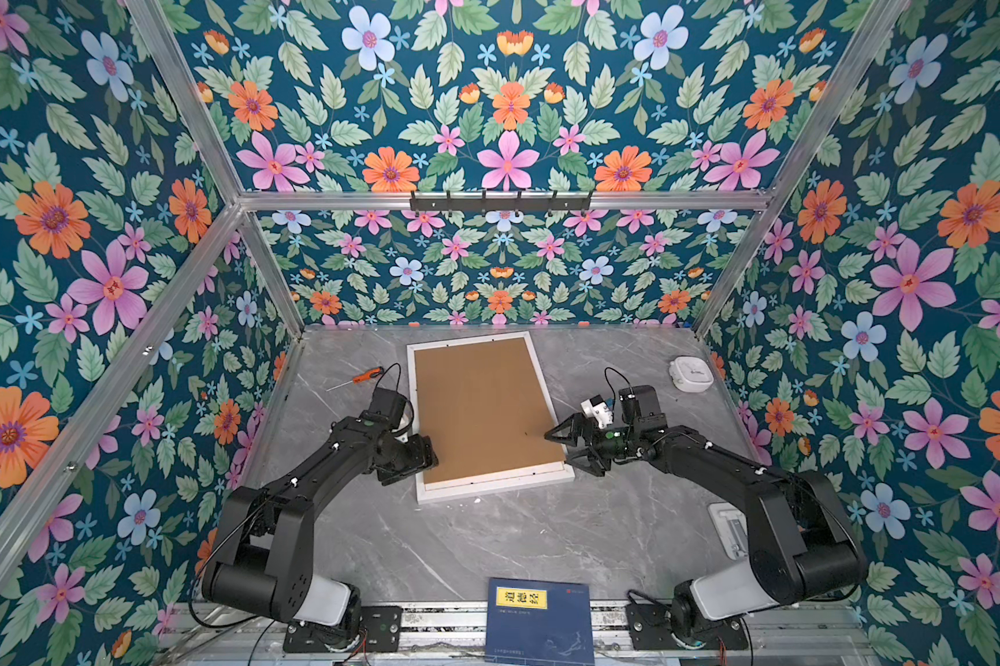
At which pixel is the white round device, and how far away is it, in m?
(689, 374), 1.074 m
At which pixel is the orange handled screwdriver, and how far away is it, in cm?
(376, 371), 109.4 cm
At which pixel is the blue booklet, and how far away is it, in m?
(545, 624), 0.750 m
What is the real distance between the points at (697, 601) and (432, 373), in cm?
71.7
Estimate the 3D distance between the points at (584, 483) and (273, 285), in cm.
92.4
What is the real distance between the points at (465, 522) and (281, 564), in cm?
49.5
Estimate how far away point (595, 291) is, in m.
1.166
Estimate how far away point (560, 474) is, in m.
0.908
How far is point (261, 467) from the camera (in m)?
0.972
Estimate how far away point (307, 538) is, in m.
0.456
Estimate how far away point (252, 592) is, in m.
0.433
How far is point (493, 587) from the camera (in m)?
0.782
